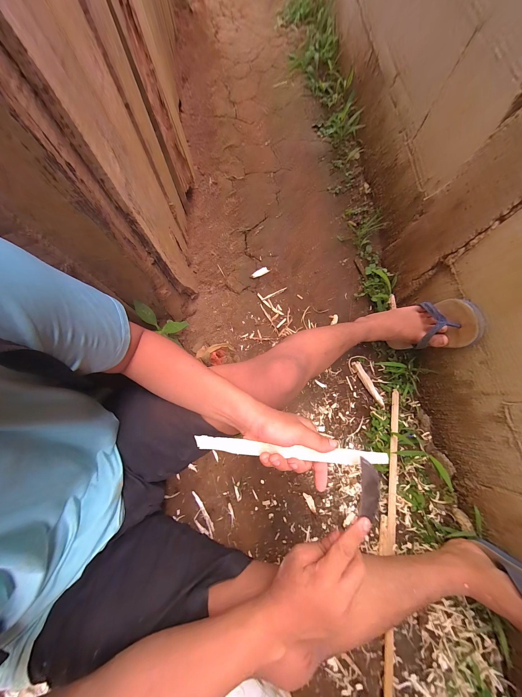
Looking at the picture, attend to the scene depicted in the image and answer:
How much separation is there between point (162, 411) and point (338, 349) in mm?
350

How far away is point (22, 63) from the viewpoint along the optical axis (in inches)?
6.74

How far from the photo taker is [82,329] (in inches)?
9.13

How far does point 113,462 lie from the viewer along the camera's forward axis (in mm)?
347

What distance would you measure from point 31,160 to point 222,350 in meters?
0.439

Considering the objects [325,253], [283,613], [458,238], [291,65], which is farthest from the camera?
[291,65]

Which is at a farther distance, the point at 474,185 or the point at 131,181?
the point at 474,185

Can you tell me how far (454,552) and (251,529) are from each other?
0.403 m

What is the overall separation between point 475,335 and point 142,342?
1.976 feet

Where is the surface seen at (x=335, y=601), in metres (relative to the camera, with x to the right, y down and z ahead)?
(0.082, 0.277, 0.261)

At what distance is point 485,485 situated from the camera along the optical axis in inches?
19.01

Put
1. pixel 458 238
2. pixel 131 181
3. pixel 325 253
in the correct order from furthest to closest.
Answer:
pixel 325 253 > pixel 458 238 > pixel 131 181

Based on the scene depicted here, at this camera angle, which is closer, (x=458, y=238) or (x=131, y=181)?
(x=131, y=181)

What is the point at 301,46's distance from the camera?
1152 mm

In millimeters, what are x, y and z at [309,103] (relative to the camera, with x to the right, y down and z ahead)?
(204, -1027, 997)

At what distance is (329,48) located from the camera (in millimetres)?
1082

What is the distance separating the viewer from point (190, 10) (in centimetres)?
119.3

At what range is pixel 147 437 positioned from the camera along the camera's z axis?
1.211 ft

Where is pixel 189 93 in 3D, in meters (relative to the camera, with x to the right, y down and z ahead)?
(-0.286, -1.026, 0.956)

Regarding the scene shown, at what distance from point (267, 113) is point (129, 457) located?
1.273 meters

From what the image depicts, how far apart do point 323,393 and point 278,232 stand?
51.9cm

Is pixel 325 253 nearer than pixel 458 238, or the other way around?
pixel 458 238

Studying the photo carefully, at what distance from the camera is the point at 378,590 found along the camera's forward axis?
0.375 meters
